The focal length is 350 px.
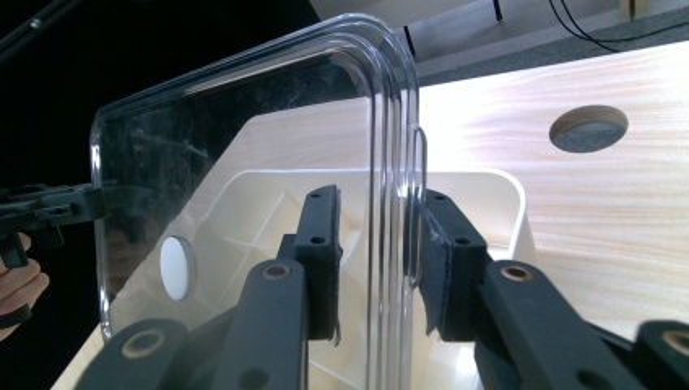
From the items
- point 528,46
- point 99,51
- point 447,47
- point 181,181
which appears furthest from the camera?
point 447,47

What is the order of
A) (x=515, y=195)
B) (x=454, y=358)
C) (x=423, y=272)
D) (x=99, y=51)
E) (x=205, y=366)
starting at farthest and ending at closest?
(x=99, y=51)
(x=454, y=358)
(x=515, y=195)
(x=423, y=272)
(x=205, y=366)

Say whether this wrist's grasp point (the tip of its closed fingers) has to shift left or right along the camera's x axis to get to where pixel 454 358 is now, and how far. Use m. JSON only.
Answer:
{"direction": "right", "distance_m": 0.059}

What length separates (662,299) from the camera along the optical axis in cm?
18.4

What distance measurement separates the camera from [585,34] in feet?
3.915

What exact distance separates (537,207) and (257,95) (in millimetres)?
205

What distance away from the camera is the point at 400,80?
0.315ft

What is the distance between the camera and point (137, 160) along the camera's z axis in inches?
10.32

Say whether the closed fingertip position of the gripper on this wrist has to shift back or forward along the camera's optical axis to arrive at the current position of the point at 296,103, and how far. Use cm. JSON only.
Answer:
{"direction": "forward", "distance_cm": 5.0}

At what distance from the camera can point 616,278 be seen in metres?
0.200

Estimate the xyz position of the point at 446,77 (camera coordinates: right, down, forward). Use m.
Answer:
(0.437, -0.502, 1.508)

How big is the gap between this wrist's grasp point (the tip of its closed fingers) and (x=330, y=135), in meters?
0.057

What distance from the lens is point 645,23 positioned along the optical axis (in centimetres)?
109.4

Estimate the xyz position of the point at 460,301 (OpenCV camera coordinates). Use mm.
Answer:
(25, 23, 76)

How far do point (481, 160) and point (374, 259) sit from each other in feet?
0.794

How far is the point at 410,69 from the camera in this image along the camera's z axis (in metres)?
0.096

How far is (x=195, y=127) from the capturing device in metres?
0.214

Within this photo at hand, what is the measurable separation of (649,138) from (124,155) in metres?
0.378

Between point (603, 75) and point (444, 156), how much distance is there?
0.141 meters

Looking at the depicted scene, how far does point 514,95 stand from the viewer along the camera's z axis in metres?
0.328

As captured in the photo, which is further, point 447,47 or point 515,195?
point 447,47

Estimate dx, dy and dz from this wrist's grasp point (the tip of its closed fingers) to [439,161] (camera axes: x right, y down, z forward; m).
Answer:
(0.081, -0.037, 0.218)

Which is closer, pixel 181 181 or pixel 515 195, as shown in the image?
pixel 515 195

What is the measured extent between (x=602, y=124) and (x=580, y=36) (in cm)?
120.9

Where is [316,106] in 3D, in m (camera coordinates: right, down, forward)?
(-0.012, -0.038, 0.154)

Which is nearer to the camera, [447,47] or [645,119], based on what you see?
[645,119]

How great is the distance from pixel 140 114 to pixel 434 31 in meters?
1.810
